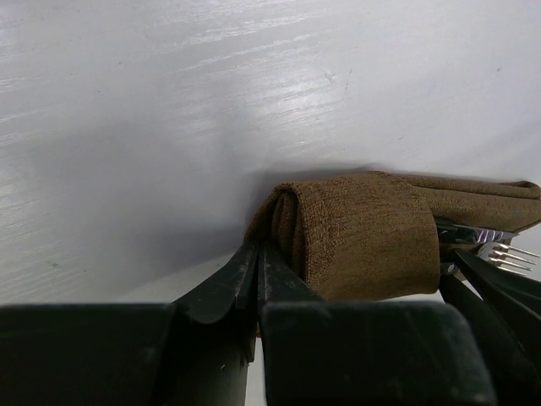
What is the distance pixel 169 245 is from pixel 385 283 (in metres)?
0.110

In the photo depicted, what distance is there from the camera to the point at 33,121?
8.9 centimetres

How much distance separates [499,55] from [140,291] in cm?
20.4

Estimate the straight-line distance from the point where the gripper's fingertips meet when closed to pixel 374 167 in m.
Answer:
0.069

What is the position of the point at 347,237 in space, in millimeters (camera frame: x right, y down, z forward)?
(32, 13, 141)

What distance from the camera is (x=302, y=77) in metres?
0.120

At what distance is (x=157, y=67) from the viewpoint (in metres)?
0.097

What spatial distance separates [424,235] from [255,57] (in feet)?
0.388

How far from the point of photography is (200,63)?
10.2 cm

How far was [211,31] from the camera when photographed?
0.323 ft

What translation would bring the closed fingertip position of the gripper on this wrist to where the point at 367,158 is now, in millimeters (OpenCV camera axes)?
(51, -40, 10)

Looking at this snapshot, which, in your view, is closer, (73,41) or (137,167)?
(73,41)

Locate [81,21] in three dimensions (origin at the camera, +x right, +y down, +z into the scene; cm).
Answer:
(-4.9, -4.7, 8.3)

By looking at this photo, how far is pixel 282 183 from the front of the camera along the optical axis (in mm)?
142

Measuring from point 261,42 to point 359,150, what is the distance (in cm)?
7.0

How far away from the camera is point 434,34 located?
139mm

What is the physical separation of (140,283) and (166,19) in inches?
3.82

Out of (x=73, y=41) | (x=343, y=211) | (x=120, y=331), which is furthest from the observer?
(x=343, y=211)

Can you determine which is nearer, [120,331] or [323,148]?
[120,331]

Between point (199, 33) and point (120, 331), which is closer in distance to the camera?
point (120, 331)

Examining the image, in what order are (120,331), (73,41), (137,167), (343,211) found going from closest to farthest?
(120,331), (73,41), (137,167), (343,211)

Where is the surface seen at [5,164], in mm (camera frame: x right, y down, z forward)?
(-75, -12, 91)

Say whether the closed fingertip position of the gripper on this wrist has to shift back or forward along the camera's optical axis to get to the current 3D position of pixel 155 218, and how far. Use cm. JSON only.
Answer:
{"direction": "back", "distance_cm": 2.7}

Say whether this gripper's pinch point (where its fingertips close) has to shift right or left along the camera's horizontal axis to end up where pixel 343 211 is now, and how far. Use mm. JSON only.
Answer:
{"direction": "right", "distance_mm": 35}

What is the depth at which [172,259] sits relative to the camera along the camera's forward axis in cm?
13.6

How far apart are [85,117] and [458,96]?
0.552ft

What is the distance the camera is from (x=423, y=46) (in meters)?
0.140
